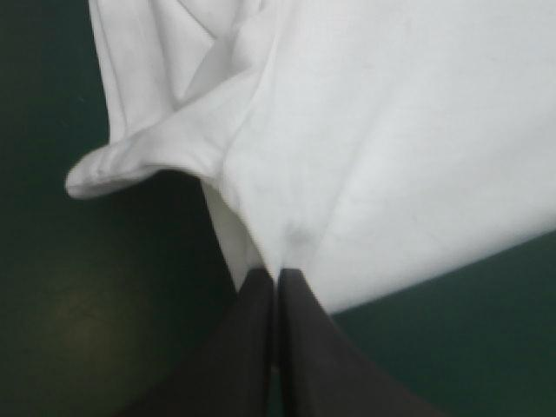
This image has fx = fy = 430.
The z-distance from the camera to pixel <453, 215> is 7.3in.
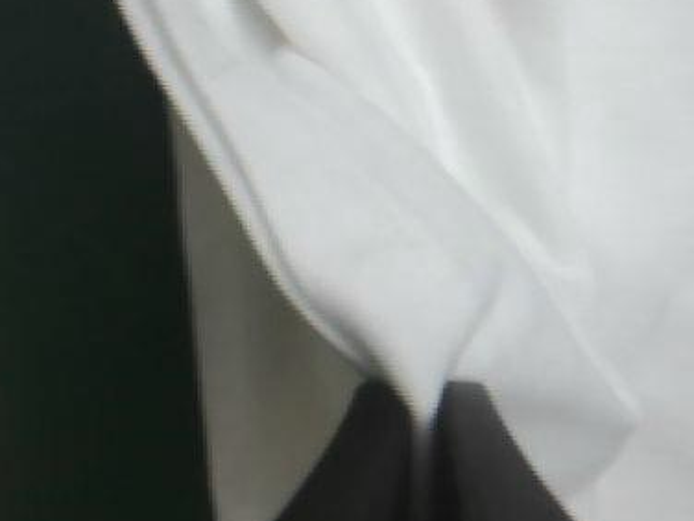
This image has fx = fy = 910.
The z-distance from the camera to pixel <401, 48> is 6.7in.
